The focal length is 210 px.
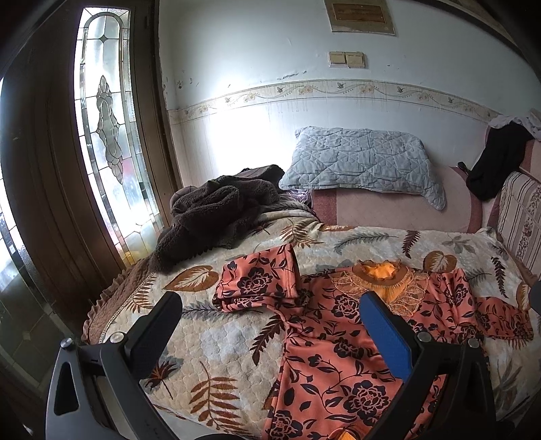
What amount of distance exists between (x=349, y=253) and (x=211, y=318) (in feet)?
1.414

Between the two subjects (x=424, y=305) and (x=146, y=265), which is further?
(x=146, y=265)

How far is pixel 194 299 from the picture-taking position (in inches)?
19.12

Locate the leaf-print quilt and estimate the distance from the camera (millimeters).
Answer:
(220,342), 374 millimeters

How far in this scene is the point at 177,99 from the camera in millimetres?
1029

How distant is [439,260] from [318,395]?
1.811ft

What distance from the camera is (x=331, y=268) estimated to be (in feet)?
1.815

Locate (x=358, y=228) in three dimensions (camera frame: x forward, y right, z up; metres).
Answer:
(0.718, 0.326, 0.015)

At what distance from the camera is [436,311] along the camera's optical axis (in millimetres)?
340

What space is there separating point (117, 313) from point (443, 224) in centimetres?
117.3

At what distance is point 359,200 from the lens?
729 mm

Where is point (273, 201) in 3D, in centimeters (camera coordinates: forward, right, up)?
(83.2, 1.3, 12.6)

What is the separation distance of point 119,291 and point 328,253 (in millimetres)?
675

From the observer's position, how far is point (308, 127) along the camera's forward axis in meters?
0.898

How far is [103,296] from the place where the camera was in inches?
19.14

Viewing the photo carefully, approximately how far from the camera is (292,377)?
290 millimetres

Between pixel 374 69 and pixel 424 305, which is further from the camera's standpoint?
pixel 374 69

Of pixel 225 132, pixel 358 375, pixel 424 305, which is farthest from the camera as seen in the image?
pixel 225 132
